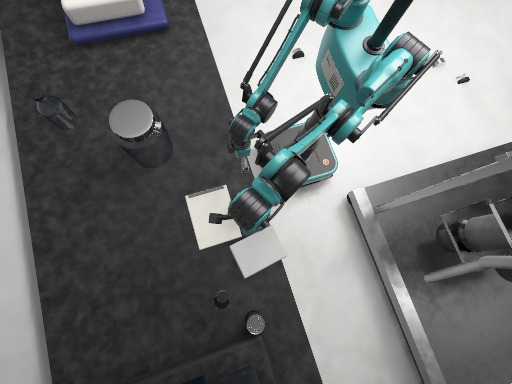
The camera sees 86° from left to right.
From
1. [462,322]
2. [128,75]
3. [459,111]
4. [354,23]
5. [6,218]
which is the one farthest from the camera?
[459,111]

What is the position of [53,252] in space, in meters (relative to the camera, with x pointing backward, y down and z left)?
(-1.177, 0.259, 0.867)

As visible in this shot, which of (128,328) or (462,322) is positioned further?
(462,322)

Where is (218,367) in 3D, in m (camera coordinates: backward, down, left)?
(-1.059, 0.676, 0.144)

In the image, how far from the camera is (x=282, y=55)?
0.81 metres

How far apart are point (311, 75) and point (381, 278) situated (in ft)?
6.21

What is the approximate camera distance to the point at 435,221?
2213mm

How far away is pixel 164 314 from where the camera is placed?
3.801 ft

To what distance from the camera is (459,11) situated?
2.97 metres

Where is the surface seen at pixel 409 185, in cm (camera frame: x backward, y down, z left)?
(-226.9, -5.4, -126.7)

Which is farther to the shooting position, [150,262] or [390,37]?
[390,37]

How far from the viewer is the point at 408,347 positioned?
2076 millimetres

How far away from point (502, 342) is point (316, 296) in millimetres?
1392

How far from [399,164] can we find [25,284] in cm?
267.9

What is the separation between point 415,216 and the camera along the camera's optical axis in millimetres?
2207

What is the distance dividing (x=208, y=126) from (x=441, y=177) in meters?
2.04

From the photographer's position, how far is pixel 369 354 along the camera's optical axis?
6.710ft

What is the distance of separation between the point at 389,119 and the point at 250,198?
250.2cm

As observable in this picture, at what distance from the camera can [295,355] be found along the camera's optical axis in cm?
116.7

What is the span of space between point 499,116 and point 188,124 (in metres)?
3.04

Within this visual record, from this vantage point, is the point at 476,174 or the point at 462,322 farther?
the point at 462,322

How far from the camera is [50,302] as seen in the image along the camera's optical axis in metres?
1.13

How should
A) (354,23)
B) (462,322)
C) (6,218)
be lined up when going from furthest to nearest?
1. (462,322)
2. (6,218)
3. (354,23)
